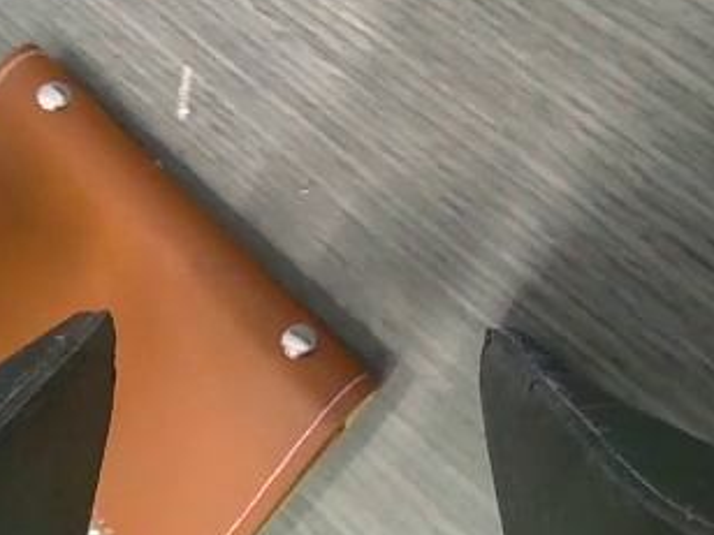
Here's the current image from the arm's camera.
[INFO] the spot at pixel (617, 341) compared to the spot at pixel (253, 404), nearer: the spot at pixel (617, 341)
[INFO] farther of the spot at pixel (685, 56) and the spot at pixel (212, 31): the spot at pixel (212, 31)
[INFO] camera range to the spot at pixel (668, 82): 5.1 in
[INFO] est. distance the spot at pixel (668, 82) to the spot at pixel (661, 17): 0.4 in
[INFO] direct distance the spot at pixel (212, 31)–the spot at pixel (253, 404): 2.8 in
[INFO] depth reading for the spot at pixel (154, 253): 6.8 in
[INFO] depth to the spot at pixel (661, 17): 5.0 in
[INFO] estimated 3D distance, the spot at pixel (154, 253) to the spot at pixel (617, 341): 3.4 in
